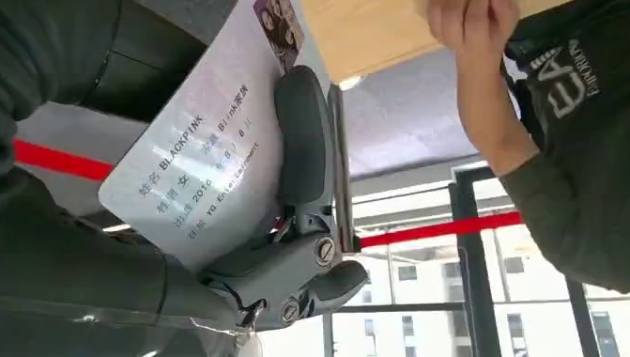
The actual distance between the spot at (43, 131) and the spot at (335, 38) is close to 2.63 m.
In this image, the depth of the spot at (411, 347) is roughly 3.49 m.
The front-to-back separation from the spot at (43, 131) back to the spot at (442, 310) is 0.96 m.
The camera depth at the spot at (335, 38) is 0.56 m.
Between the spot at (375, 54) and the spot at (410, 89), the object deeper in the scene is the spot at (410, 89).
The spot at (411, 347) and the spot at (442, 310) are 0.41 m apart.
